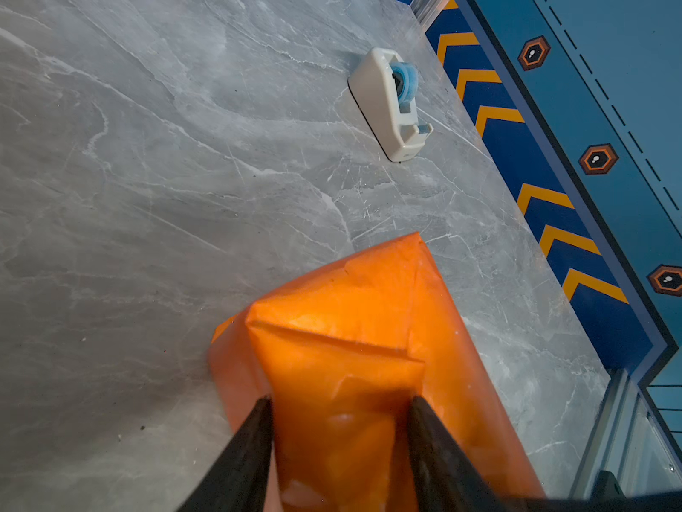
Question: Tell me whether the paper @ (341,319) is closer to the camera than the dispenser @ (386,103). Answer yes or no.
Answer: Yes.

